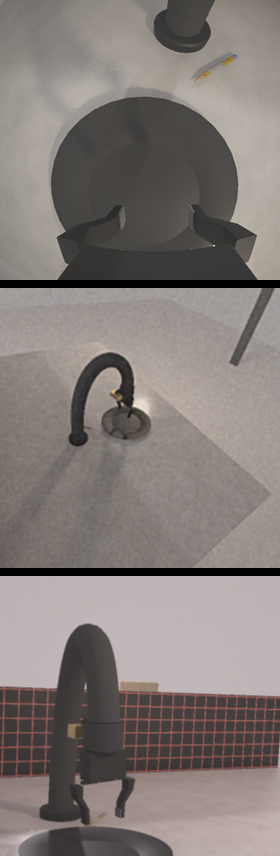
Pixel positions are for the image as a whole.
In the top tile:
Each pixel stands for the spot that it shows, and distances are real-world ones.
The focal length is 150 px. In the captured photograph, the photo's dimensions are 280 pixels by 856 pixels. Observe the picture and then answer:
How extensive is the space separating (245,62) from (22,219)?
1.615ft

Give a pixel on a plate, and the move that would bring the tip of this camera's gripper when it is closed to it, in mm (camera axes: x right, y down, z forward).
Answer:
(144,173), offset (-9, -28, 59)

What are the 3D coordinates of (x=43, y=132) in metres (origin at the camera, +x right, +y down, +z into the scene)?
(-0.150, -0.011, 0.205)

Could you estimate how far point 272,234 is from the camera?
0.583ft

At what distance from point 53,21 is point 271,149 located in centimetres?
47.5

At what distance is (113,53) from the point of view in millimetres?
202

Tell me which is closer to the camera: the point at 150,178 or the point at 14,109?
the point at 150,178

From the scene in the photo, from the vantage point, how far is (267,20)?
0.612ft

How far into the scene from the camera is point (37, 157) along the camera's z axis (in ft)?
0.673

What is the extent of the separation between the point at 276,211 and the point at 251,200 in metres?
0.083

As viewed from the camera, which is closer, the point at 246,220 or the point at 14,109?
the point at 246,220

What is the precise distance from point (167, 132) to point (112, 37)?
0.173 meters

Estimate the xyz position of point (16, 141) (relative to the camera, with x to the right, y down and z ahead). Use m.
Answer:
(-0.216, 0.002, 0.209)

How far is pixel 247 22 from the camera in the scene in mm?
190

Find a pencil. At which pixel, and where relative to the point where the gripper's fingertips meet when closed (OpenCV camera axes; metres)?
(217, 67), offset (0.095, -0.176, 0.053)

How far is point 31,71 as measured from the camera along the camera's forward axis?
0.691ft

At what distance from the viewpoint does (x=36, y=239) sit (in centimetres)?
20.4

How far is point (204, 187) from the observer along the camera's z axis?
0.184 m
